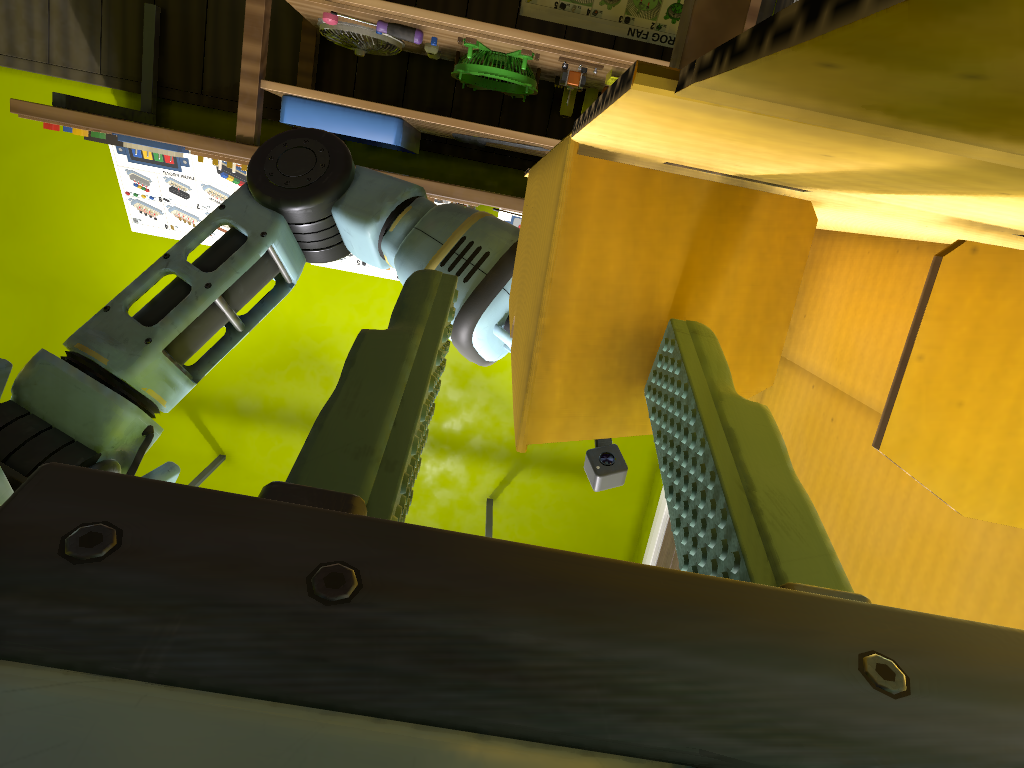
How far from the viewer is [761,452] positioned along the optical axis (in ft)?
0.362

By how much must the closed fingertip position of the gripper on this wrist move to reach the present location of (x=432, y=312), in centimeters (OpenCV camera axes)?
(-2.5, -0.3, -2.3)

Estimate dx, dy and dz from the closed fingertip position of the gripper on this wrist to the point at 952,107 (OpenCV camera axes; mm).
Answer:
(21, -8, -104)

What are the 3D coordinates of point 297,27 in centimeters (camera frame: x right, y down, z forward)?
(-57.7, -96.0, 182.5)

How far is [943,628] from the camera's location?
6.8 cm

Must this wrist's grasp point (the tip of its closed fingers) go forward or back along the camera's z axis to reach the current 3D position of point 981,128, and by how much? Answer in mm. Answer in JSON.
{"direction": "back", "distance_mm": 99}

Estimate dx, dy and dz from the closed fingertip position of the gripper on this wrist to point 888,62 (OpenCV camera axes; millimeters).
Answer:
(12, -8, -112)

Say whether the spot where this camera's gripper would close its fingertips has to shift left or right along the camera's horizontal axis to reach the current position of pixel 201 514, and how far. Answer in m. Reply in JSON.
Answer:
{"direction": "left", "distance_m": 0.038}

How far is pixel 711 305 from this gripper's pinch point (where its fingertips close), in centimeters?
3.9

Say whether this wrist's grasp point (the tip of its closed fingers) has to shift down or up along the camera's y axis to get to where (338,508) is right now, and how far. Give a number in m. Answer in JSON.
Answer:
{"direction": "down", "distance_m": 0.025}

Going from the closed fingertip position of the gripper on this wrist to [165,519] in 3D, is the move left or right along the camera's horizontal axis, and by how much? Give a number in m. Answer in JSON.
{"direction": "left", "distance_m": 0.041}

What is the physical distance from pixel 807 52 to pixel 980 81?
0.010 meters

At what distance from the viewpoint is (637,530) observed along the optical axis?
2.272m

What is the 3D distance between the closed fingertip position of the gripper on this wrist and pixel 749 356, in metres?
0.054

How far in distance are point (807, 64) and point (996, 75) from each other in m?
0.011

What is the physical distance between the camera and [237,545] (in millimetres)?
60

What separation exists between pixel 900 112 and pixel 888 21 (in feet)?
0.076

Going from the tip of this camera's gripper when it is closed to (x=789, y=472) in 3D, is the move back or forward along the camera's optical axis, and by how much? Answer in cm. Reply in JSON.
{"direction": "back", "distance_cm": 4.4}

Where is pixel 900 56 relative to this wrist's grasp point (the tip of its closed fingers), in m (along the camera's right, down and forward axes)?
(0.012, -0.007, -0.114)

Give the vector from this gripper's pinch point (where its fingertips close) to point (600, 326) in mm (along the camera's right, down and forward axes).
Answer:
(10, -2, -2)
